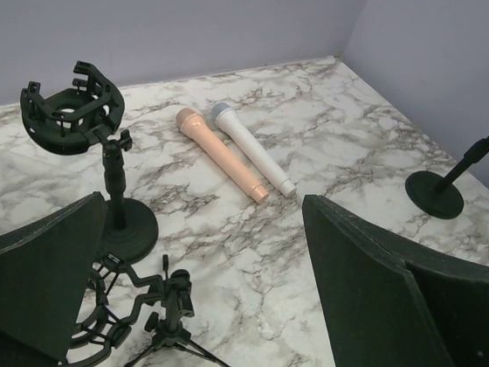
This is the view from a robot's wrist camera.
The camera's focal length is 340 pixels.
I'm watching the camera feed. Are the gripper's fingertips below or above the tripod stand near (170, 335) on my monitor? above
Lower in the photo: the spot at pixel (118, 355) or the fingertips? the spot at pixel (118, 355)
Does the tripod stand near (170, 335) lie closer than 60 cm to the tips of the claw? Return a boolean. true
